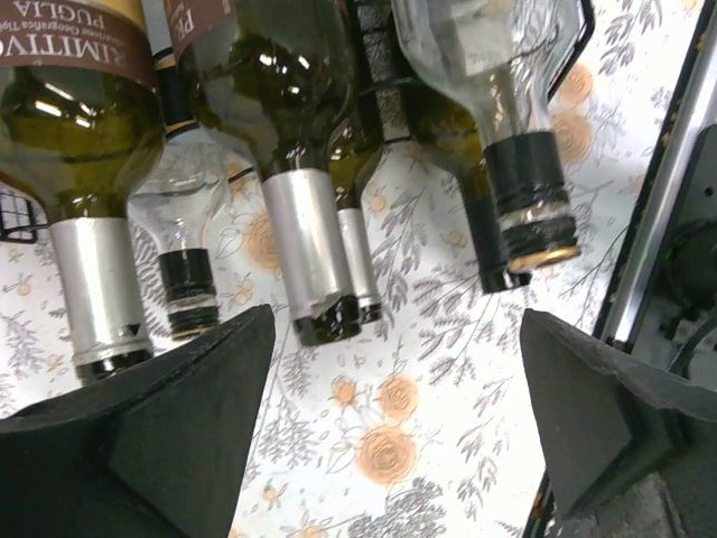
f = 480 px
**Question:** Lateral shift needed to align the end effector with the wine bottle at (x=50, y=58)?
**Answer:** I'd say 0.130 m left.

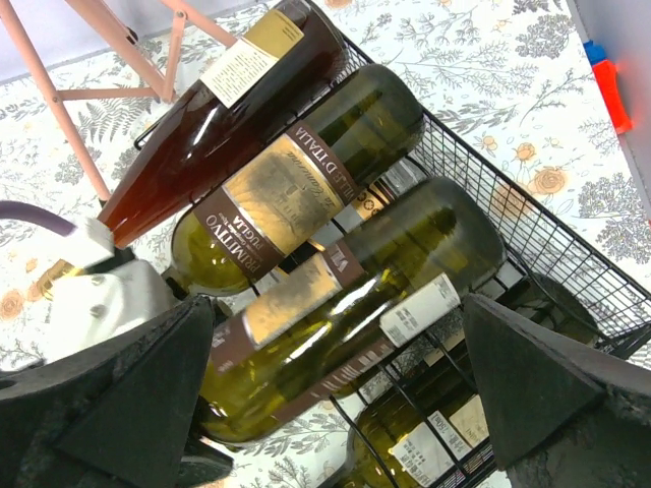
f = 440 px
**Question:** Lateral shift needed to align the end effector with the wine rack at (x=600, y=294)?
**Answer:** I'd say 0.232 m right.

